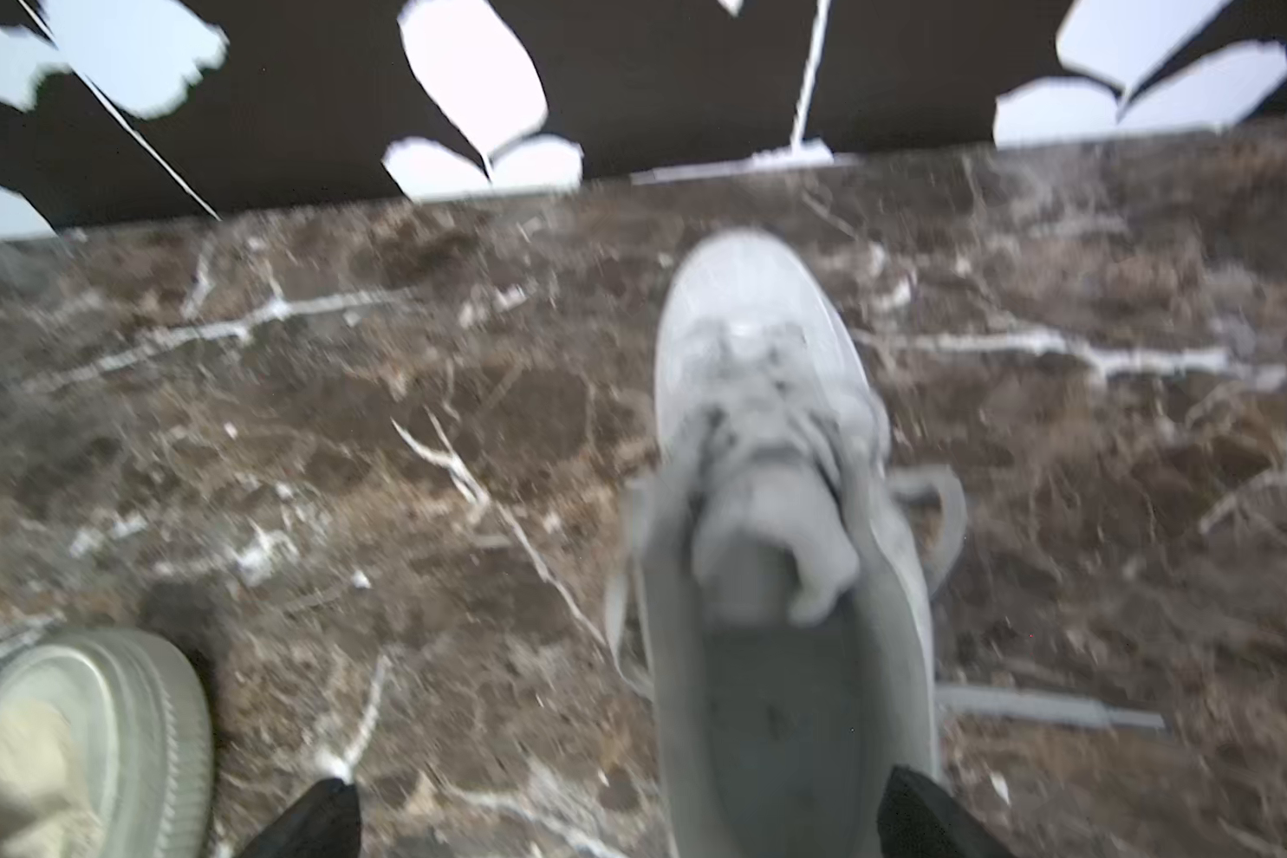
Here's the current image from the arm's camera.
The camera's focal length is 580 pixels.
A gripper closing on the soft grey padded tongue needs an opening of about 41 millimetres.
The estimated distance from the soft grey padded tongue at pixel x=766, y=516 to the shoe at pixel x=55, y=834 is 283 millimetres.
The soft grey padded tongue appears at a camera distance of 147 millimetres.
